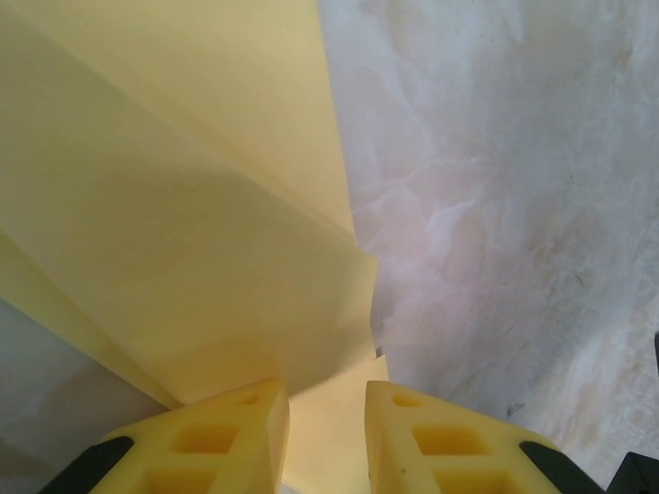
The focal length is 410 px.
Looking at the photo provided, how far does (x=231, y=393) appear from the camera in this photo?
81 mm

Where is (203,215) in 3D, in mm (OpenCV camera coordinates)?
(-21, -6, 72)

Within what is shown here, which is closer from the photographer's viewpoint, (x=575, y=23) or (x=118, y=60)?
(x=118, y=60)

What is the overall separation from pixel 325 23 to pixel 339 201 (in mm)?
36

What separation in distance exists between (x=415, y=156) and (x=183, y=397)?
0.254 ft

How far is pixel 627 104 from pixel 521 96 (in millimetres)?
87

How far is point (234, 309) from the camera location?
3.14 inches

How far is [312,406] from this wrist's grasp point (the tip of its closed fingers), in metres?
0.007

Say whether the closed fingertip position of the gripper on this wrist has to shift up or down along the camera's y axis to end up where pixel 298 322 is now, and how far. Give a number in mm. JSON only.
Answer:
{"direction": "up", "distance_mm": 18}

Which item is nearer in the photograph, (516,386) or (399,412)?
(399,412)

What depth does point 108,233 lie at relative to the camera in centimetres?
6.4

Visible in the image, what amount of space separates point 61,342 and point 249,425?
33mm

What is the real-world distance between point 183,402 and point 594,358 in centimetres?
22.7

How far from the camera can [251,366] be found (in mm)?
86

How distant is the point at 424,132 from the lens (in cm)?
10.4

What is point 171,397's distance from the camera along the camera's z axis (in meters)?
0.077

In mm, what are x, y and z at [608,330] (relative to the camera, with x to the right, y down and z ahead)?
(159, 45, 223)

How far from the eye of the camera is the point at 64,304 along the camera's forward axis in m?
0.063

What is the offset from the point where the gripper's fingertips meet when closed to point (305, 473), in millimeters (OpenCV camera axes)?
(-5, 23, 10)

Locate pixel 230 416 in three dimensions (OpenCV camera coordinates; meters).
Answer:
(-0.016, 0.029, 0.071)

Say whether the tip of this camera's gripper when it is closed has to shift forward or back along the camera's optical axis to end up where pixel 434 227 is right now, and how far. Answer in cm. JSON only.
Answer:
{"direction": "forward", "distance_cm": 2.0}

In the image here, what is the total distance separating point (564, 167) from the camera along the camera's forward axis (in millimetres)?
153

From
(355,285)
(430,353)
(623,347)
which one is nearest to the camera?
(355,285)

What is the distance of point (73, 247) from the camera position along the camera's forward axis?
0.062 meters

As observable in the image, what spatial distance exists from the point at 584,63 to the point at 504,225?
6.9 centimetres

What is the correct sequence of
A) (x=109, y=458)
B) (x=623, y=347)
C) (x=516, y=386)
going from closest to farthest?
(x=109, y=458) → (x=516, y=386) → (x=623, y=347)

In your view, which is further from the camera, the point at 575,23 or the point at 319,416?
the point at 575,23
